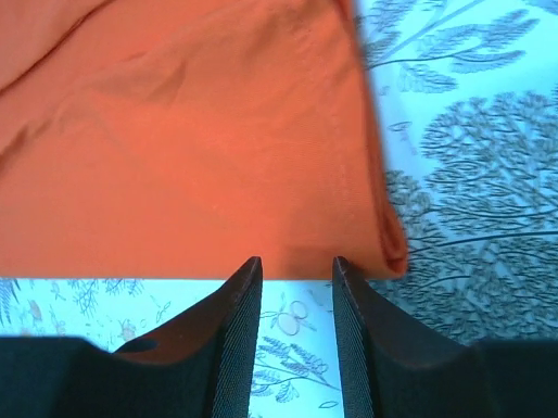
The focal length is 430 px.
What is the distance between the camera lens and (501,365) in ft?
0.104

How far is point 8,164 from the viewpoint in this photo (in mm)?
302

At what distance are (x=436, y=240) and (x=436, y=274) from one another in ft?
0.038

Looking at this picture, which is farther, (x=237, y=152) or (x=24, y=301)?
(x=24, y=301)

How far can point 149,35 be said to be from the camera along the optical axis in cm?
19.0

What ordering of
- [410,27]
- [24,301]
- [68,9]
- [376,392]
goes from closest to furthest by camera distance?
[376,392], [410,27], [68,9], [24,301]

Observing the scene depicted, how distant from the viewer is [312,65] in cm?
13.9

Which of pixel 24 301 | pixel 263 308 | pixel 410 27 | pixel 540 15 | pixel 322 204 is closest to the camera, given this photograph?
pixel 540 15

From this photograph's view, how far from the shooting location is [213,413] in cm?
6.9

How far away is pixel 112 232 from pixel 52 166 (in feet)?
0.206

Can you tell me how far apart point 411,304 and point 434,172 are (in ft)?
0.154

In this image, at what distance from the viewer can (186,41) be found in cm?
16.1

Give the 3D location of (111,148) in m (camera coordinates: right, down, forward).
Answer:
(-0.086, -0.031, 0.224)

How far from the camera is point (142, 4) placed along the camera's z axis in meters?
0.187

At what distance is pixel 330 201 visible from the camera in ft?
0.494

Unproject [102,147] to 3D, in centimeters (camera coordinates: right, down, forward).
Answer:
(-9.3, -3.3, 22.9)

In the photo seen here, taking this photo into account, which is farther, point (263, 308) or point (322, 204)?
point (263, 308)

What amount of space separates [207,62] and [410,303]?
0.114 m

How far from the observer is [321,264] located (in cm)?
16.1

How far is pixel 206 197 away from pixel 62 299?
197 millimetres

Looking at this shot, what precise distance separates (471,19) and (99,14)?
17.3cm

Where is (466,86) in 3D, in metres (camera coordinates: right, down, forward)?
(0.052, -0.034, 0.116)

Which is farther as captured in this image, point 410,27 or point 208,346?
point 410,27
